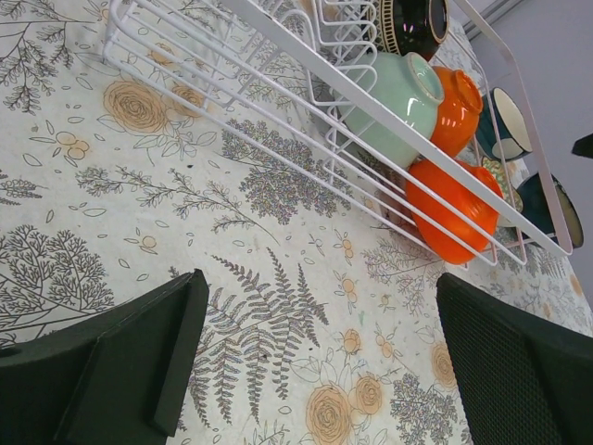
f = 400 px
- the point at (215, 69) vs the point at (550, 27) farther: point at (550, 27)
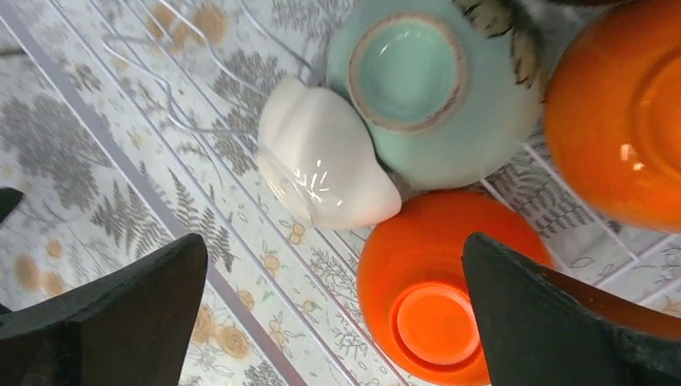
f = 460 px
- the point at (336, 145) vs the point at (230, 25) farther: point at (230, 25)
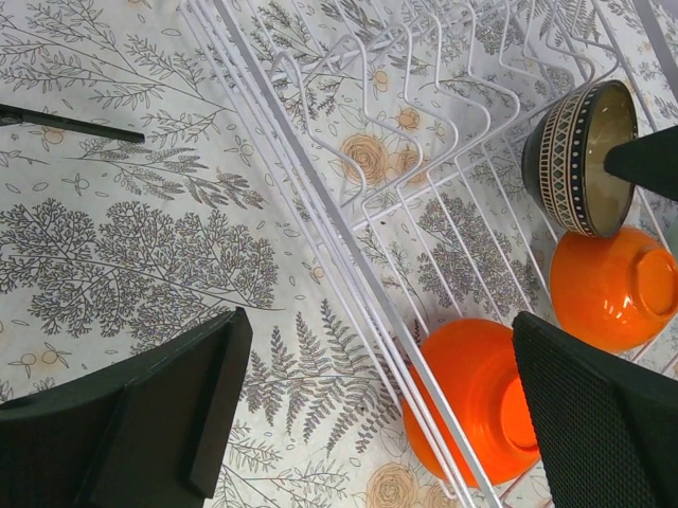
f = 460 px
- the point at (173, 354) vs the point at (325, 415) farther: point at (325, 415)
